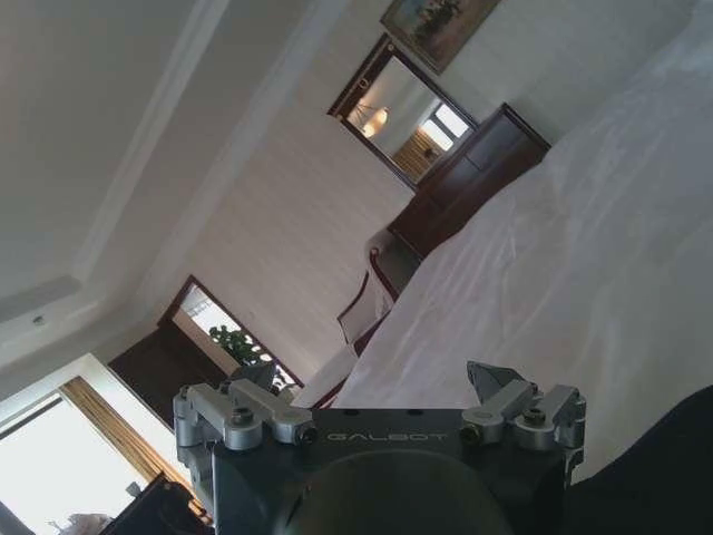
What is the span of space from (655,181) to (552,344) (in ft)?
0.773

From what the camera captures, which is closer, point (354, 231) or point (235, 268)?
point (354, 231)

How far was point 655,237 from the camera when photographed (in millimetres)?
367

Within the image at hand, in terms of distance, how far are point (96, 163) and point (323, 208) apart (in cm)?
177.6

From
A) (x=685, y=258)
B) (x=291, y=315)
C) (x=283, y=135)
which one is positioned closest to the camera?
(x=685, y=258)

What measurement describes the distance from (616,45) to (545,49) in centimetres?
42.5

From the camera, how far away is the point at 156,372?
4714 millimetres

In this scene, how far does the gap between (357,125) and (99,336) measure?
3484 mm

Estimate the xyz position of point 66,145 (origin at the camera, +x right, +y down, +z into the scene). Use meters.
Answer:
(-1.725, -0.759, 2.616)

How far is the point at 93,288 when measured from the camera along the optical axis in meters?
4.001

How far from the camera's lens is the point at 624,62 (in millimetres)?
2818

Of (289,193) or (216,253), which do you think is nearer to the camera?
(289,193)

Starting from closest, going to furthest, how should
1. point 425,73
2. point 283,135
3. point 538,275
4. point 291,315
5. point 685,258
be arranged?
point 685,258
point 538,275
point 425,73
point 283,135
point 291,315

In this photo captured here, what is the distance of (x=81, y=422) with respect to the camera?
4.809 m

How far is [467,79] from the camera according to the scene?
3167mm

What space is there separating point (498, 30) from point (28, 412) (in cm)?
567.0

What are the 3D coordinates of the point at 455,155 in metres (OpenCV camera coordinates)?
(0.695, -0.776, 2.931)

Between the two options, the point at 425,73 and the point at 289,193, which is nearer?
the point at 425,73

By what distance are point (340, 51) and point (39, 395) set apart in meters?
4.253

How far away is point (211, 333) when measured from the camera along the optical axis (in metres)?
5.309

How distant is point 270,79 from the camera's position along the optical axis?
3.602 m

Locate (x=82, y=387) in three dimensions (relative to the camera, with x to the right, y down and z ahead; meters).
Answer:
(-2.921, 1.268, 4.708)

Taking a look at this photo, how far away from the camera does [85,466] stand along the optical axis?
4.551 metres
